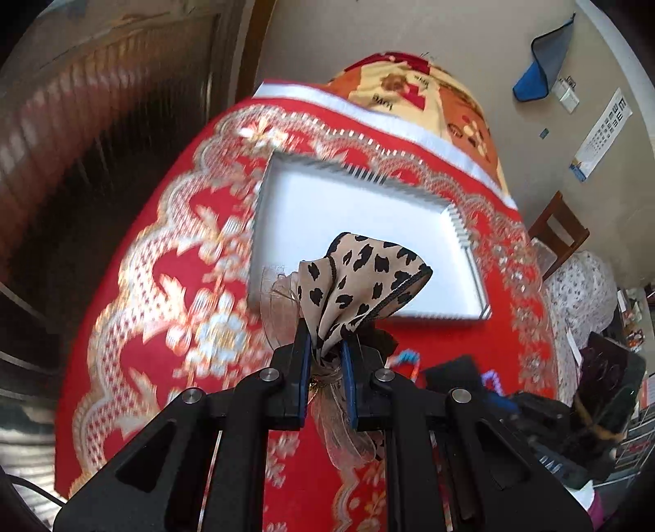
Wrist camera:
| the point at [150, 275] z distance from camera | 22.4 centimetres |
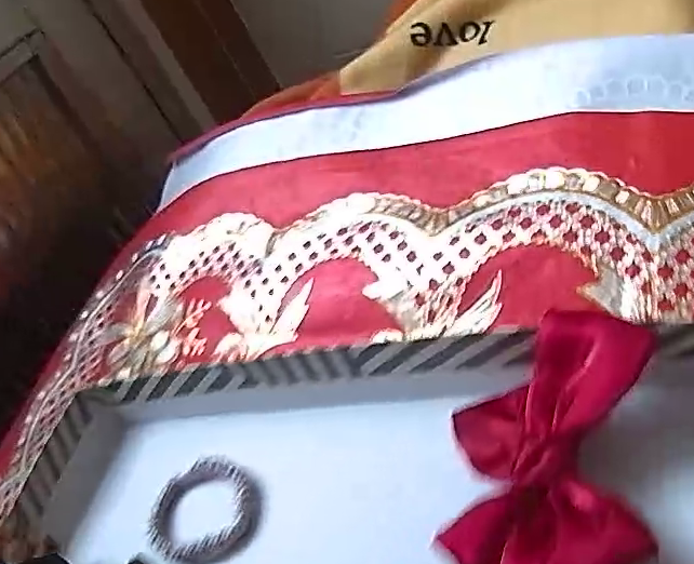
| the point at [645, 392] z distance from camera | 23.5 centimetres |
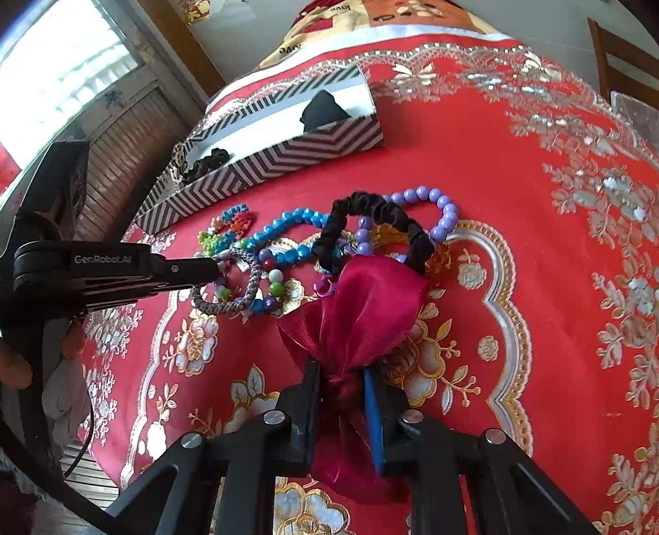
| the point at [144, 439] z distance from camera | 15.0 centimetres |
